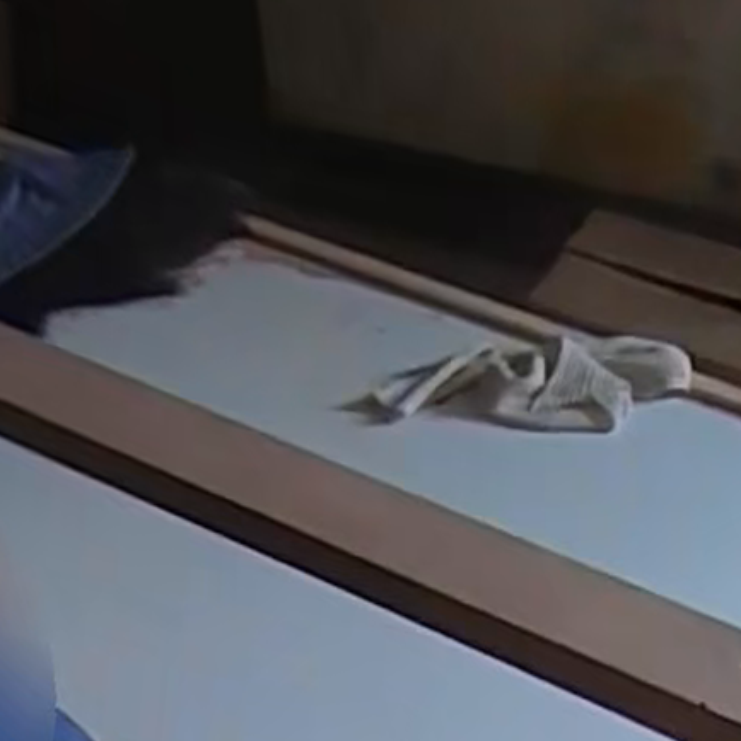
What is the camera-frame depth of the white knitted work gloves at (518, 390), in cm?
111.1
